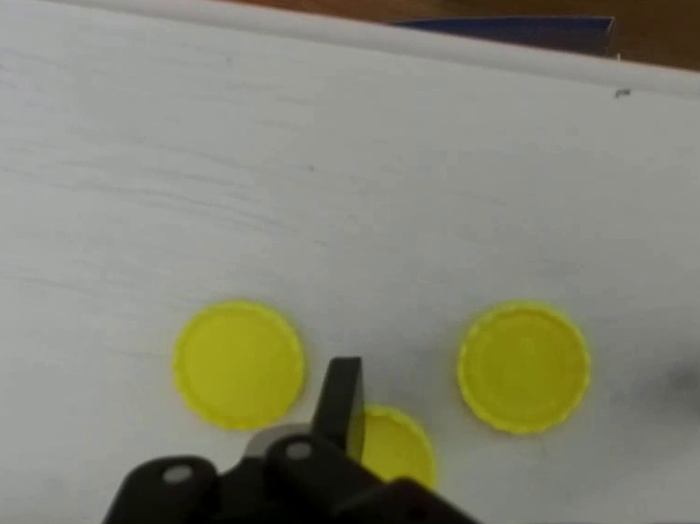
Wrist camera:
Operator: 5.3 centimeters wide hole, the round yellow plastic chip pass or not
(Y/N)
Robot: Y
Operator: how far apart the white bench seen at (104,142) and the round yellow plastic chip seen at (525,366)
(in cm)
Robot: 11.3 centimeters
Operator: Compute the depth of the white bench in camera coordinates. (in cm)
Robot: 16.0 centimeters
